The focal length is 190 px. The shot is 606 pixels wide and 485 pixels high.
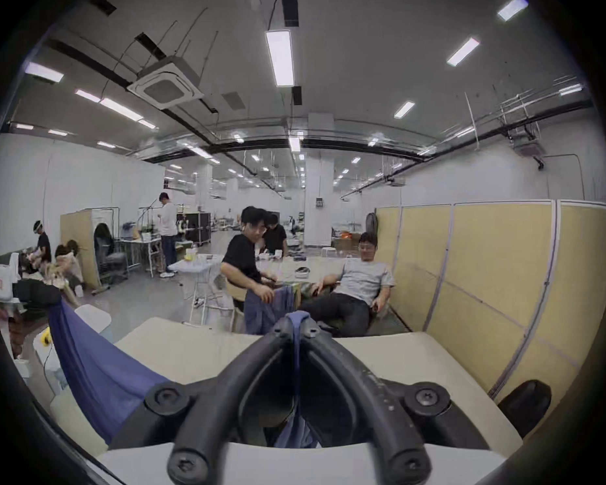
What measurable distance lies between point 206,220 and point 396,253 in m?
6.519

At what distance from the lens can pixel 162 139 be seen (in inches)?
223.75

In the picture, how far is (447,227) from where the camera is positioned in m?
1.322

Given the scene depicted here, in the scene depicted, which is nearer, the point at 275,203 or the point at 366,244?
the point at 366,244

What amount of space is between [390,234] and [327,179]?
4.411 m

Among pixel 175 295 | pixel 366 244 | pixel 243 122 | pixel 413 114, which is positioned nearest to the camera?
pixel 366 244

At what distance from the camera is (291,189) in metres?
7.353

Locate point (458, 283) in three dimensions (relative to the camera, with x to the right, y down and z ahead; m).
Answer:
(1.241, 0.330, 1.119)

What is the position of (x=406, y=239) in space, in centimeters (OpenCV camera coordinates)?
(128.1, -3.7, 205.6)

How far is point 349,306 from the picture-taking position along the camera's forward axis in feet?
4.468

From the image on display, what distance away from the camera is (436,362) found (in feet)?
2.321

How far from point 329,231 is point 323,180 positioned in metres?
1.854

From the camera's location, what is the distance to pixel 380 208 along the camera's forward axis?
2979 millimetres

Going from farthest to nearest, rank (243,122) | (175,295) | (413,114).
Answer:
(243,122) → (413,114) → (175,295)

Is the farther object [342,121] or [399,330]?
[342,121]

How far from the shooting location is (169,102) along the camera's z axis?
206.0 cm

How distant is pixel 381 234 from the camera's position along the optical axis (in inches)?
113.59

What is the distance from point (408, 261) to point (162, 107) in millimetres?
4717

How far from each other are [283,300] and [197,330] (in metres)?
0.637

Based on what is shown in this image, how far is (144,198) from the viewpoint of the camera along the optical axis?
4329 millimetres

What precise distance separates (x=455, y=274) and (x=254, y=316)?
1.599m

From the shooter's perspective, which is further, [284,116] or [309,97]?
[284,116]

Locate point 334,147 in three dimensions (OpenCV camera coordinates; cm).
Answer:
(106.5, -321.3, 569.5)
